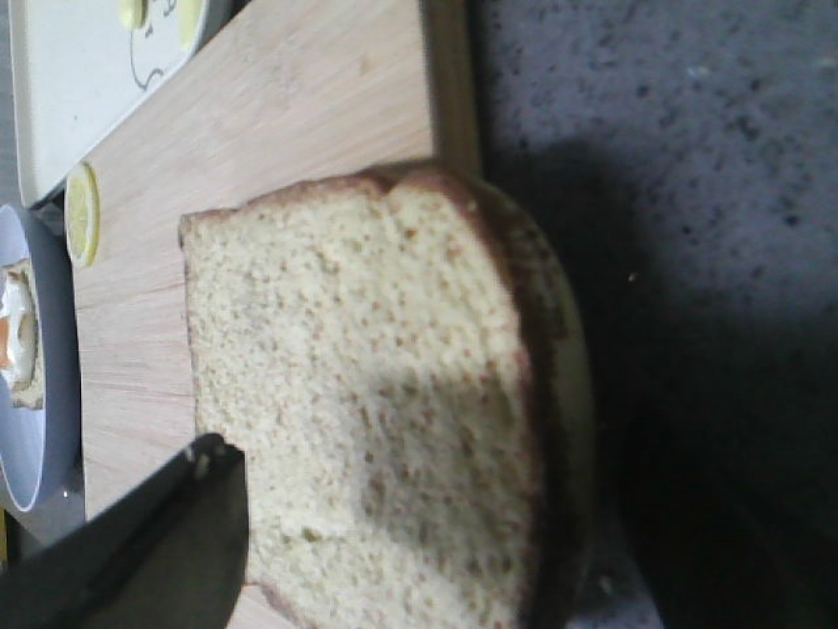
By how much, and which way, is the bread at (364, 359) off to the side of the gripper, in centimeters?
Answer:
1.4 centimeters to the left.
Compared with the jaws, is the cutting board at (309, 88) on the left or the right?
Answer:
Left.
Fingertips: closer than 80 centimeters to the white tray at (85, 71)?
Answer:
Yep.
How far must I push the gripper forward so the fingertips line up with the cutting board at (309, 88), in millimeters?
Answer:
About 100 millimeters.
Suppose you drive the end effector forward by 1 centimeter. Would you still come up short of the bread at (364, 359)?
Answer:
Yep.
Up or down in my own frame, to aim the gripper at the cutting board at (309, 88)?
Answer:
Up.
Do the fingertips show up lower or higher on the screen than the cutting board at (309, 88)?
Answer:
Lower.
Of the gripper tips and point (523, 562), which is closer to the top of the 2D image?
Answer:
The gripper tips.
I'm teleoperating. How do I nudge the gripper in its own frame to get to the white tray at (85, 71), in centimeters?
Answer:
21.0 centimeters to the left, 6.2 centimeters up, 32.8 centimeters forward.
